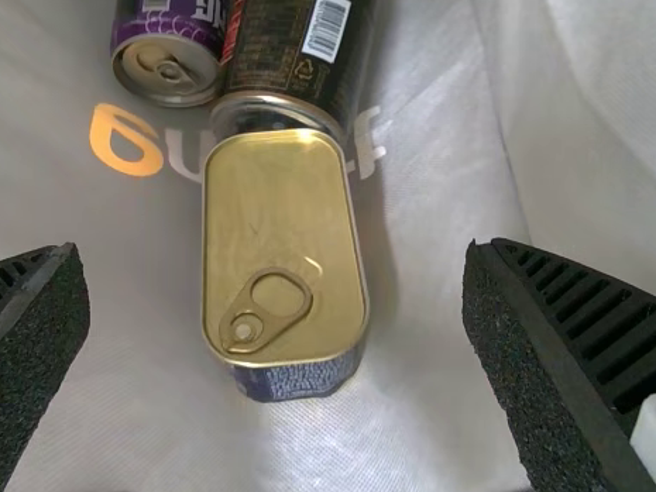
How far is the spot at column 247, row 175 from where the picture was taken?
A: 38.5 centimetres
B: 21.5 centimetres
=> B
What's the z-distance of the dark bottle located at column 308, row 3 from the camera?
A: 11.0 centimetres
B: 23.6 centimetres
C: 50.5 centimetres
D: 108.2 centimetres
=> B
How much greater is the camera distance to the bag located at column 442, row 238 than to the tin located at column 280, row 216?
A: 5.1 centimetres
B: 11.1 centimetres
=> A
